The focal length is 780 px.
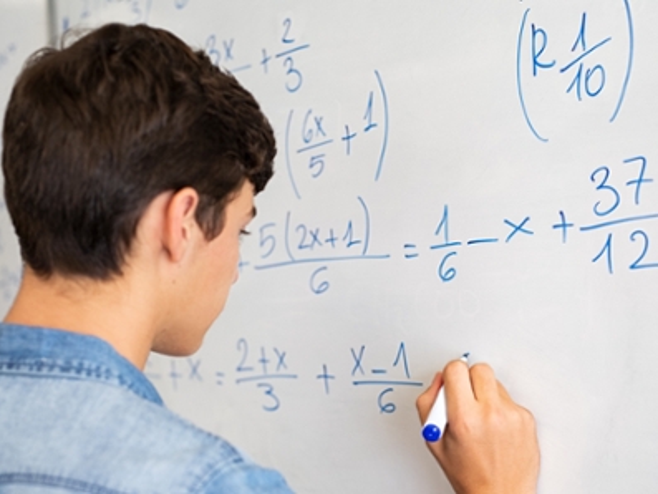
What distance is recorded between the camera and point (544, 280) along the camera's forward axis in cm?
71

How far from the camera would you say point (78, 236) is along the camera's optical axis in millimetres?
585

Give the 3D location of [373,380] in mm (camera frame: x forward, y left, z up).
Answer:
(829, -48, -142)

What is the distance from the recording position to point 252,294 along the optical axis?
3.15 ft

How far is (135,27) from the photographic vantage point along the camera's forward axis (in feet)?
2.01

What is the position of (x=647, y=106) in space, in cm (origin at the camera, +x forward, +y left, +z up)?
(65, -26, 12)

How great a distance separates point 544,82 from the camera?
2.31 ft

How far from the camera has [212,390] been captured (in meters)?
1.00

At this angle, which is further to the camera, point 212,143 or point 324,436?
point 324,436

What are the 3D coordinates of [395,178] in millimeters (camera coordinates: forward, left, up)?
(807, -69, 71)

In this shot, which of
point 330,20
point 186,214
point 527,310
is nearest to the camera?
point 186,214

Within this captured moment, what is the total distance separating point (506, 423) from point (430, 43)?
14.8 inches

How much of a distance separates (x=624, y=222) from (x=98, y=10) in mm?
818

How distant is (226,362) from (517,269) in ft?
1.38

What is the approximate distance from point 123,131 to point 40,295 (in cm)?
15

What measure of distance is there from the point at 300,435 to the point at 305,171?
306mm

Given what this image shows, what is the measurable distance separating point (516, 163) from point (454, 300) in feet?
0.48

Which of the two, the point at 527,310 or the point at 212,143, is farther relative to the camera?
the point at 527,310

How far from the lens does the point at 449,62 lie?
768mm

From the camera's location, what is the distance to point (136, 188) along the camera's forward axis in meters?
0.58

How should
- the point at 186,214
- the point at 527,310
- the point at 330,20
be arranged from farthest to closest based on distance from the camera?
the point at 330,20 > the point at 527,310 > the point at 186,214

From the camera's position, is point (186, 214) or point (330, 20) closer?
point (186, 214)

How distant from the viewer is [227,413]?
0.99 metres
